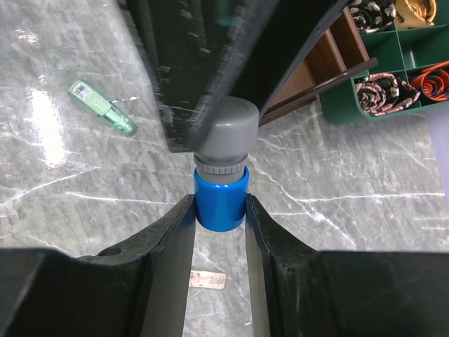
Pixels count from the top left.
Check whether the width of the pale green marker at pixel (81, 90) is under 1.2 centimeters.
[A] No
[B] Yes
A

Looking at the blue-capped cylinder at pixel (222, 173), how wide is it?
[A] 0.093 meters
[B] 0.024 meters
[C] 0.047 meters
B

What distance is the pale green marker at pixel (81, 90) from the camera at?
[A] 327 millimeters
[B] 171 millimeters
A

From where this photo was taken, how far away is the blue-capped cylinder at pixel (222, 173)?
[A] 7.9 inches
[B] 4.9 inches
B

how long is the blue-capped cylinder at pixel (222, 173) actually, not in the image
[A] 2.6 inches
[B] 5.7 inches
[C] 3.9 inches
A

